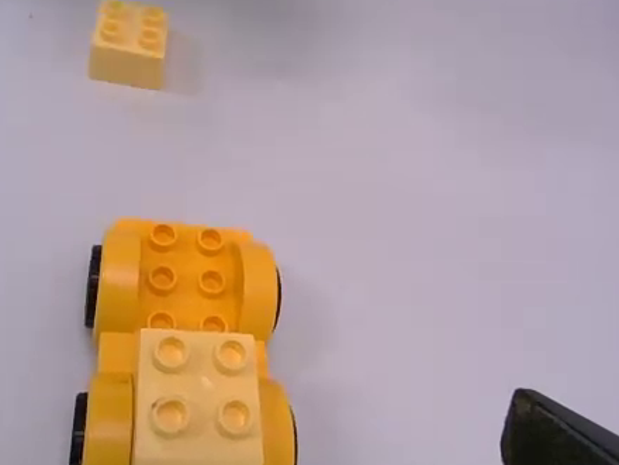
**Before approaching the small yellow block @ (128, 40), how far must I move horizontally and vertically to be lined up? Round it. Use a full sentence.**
Lining the jaws up with the small yellow block @ (128, 40) requires a translation of 2 in to the left and 2 in up.

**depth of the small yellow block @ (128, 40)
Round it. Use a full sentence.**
Along the camera's viewing axis, the small yellow block @ (128, 40) is 10 in out.

